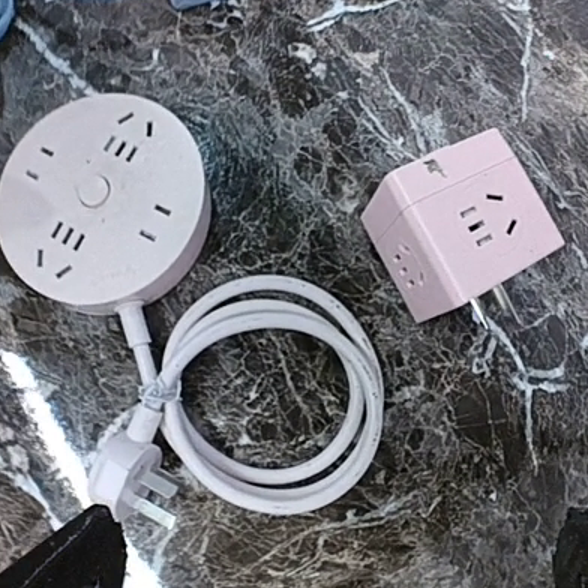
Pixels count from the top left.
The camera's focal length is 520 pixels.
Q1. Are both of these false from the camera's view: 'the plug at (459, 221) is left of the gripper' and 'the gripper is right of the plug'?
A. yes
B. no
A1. A

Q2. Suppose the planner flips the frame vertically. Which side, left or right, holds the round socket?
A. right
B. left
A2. B

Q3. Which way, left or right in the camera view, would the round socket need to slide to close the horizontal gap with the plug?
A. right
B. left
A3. A

